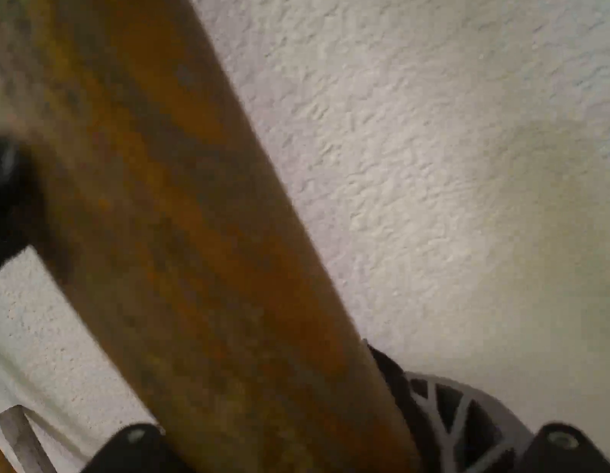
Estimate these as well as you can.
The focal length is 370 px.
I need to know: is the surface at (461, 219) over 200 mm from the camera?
No.
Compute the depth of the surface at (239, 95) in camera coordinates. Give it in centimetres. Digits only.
12.2
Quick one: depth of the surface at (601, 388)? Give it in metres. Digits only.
0.131
